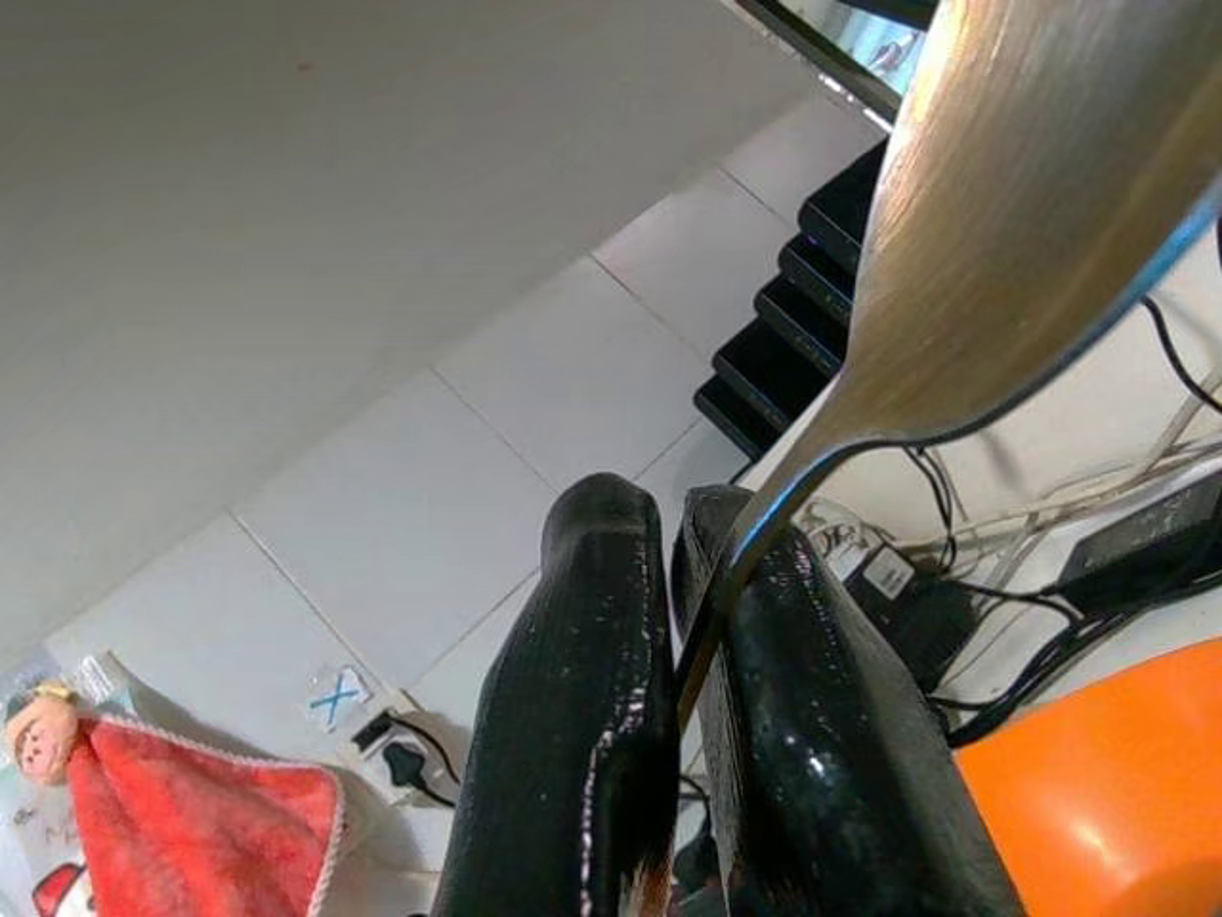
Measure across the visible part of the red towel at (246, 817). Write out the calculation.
Actual span ≈ 22.7 cm
Opposite edges: (77, 817), (340, 817)
Span in pixels = 340 - 77 = 263 px
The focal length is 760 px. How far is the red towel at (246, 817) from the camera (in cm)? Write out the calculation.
Depth = focal length * actual span / span in pixels = 760 * 22.7 / 263 = 65.6 cm
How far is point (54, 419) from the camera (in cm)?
84.3
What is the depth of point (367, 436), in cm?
89.4
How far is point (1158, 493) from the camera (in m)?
0.492
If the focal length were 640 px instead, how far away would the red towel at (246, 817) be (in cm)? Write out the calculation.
Depth = focal length * actual span / span in pixels = 640 * 22.7 / 263 = 55.2 cm
